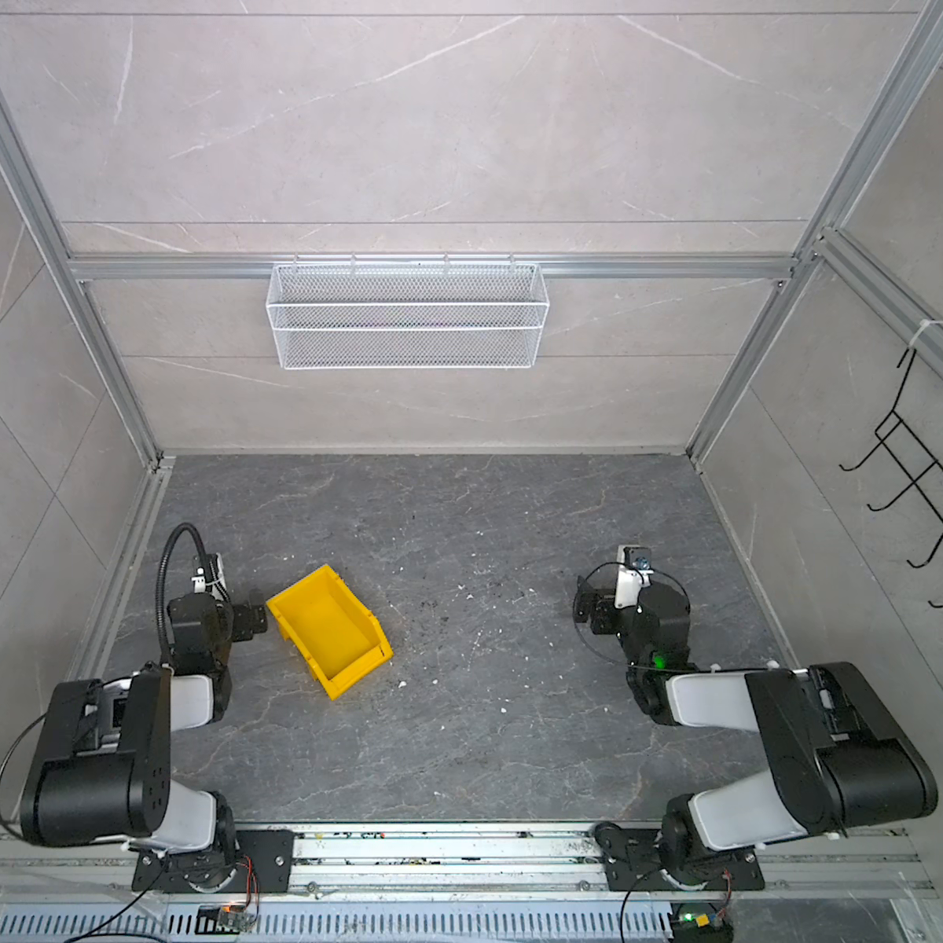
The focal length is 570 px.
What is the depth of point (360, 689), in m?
0.900
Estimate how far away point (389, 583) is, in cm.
102.6
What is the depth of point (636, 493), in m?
1.172
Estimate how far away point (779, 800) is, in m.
0.488
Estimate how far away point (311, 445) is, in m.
1.271
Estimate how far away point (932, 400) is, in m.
0.746
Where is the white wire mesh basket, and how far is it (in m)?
(340, 322), 0.905 m
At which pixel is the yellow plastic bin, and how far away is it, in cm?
(346, 642), 95.9 cm
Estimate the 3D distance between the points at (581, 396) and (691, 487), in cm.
30.2
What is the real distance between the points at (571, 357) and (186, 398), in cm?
76.7
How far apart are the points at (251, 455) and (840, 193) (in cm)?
111.2
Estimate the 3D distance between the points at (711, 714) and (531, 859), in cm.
32.7
